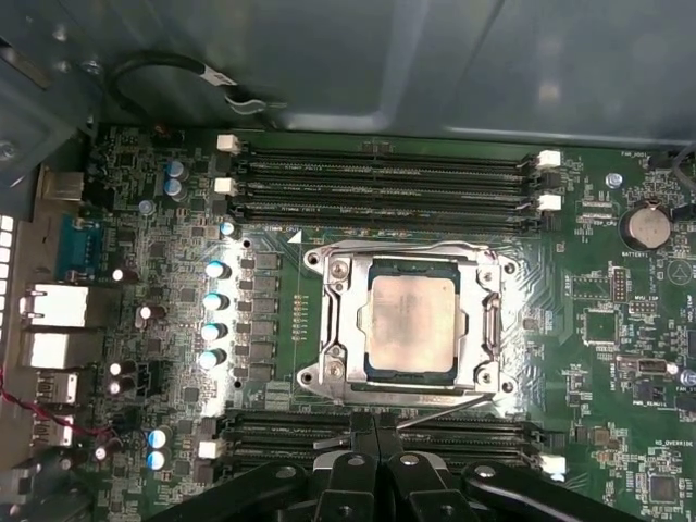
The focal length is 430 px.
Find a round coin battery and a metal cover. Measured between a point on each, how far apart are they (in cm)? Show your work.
Round coin battery: at (644, 227), depth ≈ 20.3 cm
Metal cover: at (495, 327), depth ≈ 19.8 cm
Gap across the image ≈ 8.7 cm
Depth gap = 20.3 - 19.8 = 0.5 cm
Total distance = sqrt(gap across the image^2 + depth gap^2) = sqrt(8.7^2 + 0.5^2) = 8.7 cm
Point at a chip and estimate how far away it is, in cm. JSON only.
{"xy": [412, 322], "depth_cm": 19.6}
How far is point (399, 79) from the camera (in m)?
0.167
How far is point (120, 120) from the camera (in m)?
0.207
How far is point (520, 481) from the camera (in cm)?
10.1
